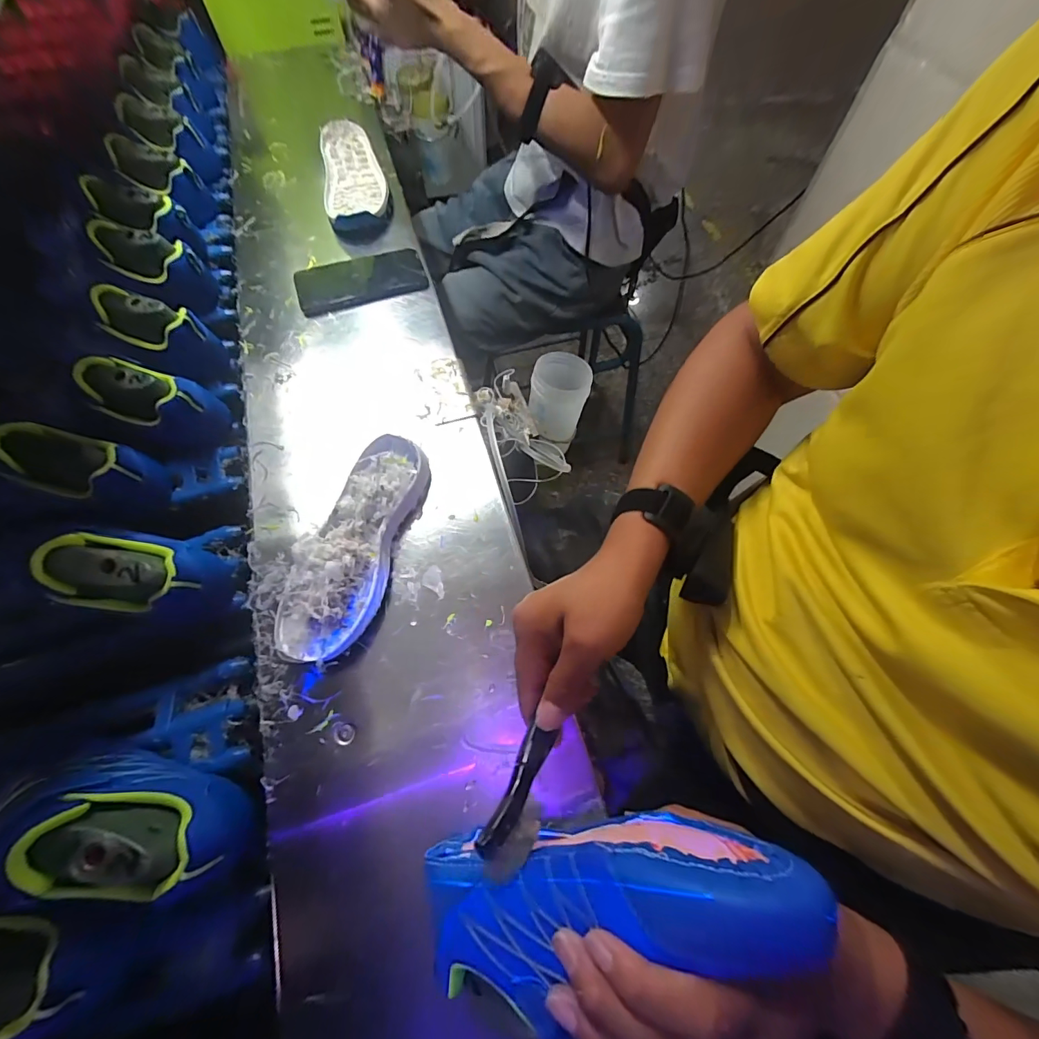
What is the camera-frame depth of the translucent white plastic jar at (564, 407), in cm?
58.2
